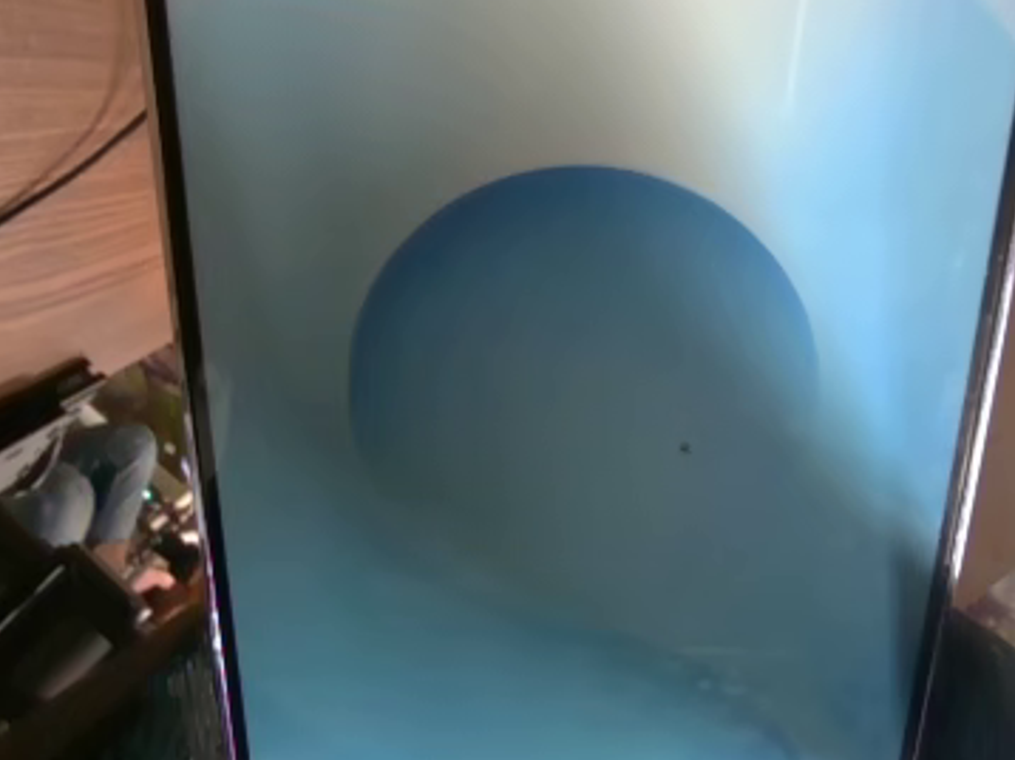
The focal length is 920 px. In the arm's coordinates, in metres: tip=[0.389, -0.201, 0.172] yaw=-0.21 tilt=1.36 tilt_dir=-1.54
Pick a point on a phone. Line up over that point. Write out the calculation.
Phone: pixel (593, 66)
Spot straight below the gripper: left of the picture
Gap right in the picture ≈ 0.043 m
Gap up in the picture ≈ 0.018 m
Picture right, in the arm's axes = (cos(yaw), sin(yaw)) = (cos(-0.21), sin(-0.21)) = (0.978, -0.208)
Picture up, in the arm's axes = (-sin(yaw), cos(yaw)) = (0.208, 0.978)
Move = gap right · picture right + gap up · picture up = 0.043 · (0.978, -0.208) + 0.018 · (0.208, 0.978) = (0.046, 0.009) m
Goal = tip + move = (0.389, -0.201) + (0.046, 0.009) = (0.435, -0.192) m
Length of the move = √(0.046² + 0.009²) = 0.047 m
Lined up before moving (within 0.02 m)? 0.047 ≥ 0.02, so no
